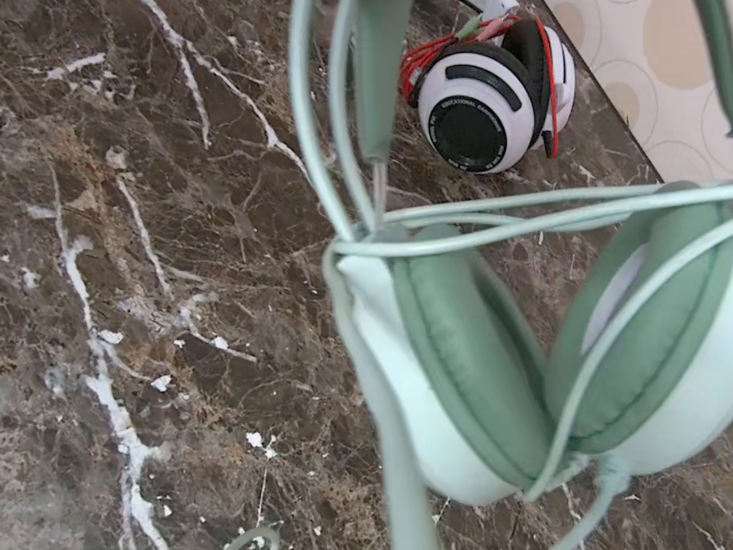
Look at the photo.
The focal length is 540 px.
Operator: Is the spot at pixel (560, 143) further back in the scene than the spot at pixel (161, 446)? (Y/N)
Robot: Y.
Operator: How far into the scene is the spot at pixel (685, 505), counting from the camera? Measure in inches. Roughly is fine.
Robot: About 16 inches from the camera.
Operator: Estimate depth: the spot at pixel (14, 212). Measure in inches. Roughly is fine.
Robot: Depth: 16 inches.
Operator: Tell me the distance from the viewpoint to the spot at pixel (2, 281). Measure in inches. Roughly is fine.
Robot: 15 inches.
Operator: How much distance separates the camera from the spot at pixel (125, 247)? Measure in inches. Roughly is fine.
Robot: Depth: 16 inches.
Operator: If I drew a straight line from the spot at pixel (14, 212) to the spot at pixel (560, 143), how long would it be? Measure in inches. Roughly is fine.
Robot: They're about 17 inches apart.
